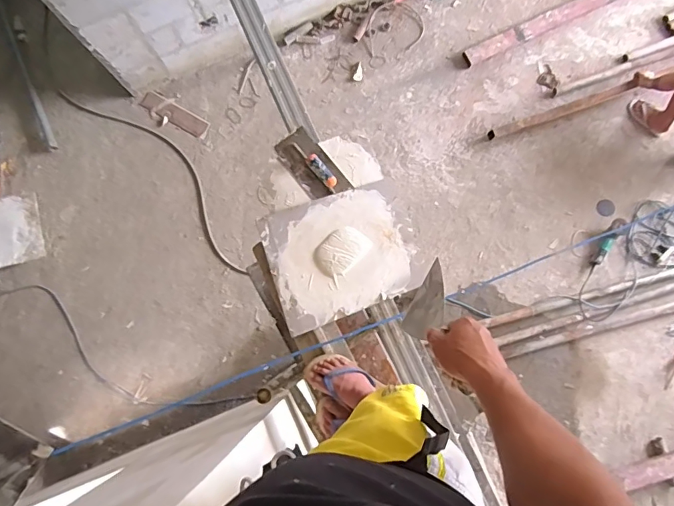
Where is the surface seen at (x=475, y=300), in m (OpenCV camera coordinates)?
(0.795, 0.275, 2.676)

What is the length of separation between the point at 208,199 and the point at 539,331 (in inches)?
80.06

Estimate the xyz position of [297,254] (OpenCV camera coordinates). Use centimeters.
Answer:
(-12.0, 0.3, 140.4)

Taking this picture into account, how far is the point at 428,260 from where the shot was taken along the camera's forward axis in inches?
104.51

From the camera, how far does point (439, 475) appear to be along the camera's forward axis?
0.520 metres

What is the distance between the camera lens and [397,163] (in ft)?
9.316

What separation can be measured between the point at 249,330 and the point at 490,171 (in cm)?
170.2

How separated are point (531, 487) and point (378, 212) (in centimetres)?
109.1

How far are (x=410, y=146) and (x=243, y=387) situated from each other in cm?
174.5

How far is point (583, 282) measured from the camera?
8.674 ft

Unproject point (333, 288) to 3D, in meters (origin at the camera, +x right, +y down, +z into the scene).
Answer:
(-0.011, 0.105, 1.393)

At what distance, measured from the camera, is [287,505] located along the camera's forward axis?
1.063ft

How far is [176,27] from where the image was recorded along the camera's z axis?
2548 mm

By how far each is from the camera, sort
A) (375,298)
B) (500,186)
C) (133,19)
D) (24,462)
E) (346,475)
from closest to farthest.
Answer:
1. (24,462)
2. (346,475)
3. (375,298)
4. (133,19)
5. (500,186)

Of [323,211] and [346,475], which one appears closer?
[346,475]

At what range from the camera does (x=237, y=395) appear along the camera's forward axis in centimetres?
261.8

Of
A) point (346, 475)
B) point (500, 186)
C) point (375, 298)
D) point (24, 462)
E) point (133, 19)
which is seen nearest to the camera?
point (24, 462)

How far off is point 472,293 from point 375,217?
147.3 cm

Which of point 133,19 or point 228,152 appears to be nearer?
point 133,19

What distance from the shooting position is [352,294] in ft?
4.576

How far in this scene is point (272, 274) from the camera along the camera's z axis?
1.402 m

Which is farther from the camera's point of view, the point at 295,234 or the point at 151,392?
the point at 151,392

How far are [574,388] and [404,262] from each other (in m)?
1.753
